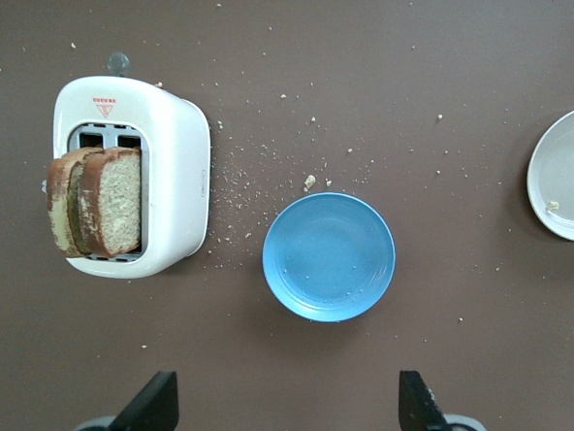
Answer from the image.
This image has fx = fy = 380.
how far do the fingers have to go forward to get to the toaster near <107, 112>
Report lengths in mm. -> The toaster near <107, 112> is 244 millimeters ahead.
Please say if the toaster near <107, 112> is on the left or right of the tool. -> Left, that's it.
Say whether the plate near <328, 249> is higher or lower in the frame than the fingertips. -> In the frame, the plate near <328, 249> appears higher than the fingertips.
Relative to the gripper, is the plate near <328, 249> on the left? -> No
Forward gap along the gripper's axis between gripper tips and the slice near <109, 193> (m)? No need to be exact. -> 0.20 meters more.
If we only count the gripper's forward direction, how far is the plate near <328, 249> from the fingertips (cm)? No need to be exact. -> 42 centimeters from the fingertips.
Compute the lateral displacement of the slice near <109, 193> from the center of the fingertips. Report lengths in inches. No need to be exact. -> 7 inches to the left, approximately.
